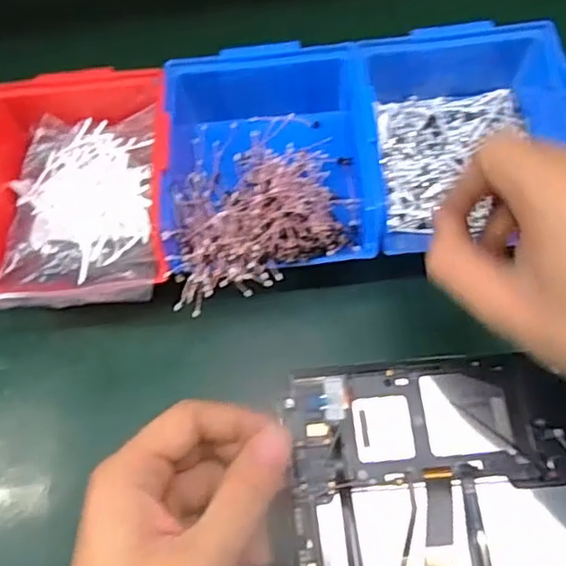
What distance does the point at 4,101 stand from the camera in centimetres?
38.1

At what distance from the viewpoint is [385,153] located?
0.409 meters

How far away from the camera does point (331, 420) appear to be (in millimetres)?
338

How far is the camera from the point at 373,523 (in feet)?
1.066

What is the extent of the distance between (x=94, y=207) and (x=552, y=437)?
287 mm

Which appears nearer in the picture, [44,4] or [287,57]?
[287,57]

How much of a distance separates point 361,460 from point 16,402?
22.1cm

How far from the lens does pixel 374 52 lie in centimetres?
38.1

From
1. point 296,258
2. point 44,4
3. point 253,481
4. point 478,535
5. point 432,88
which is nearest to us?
point 253,481

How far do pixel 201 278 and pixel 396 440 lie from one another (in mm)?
138

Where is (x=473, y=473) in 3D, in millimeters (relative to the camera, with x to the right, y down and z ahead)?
(98, 97, 327)

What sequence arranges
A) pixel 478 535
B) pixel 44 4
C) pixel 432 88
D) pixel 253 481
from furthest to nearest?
pixel 44 4 → pixel 432 88 → pixel 478 535 → pixel 253 481

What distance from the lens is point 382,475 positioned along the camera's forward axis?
1.076ft

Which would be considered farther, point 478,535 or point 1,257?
point 1,257

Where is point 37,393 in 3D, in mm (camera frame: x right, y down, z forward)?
(-159, 71, 396)

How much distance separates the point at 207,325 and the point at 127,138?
0.141 m

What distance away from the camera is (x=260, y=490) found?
0.255 metres

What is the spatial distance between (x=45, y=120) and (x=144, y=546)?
0.920 feet

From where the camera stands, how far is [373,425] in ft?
1.110

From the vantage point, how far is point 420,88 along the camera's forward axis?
1.413 ft

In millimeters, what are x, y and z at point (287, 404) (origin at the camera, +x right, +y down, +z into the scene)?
(2, 66, 340)

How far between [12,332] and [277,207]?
179 mm

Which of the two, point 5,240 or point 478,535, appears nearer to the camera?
point 478,535
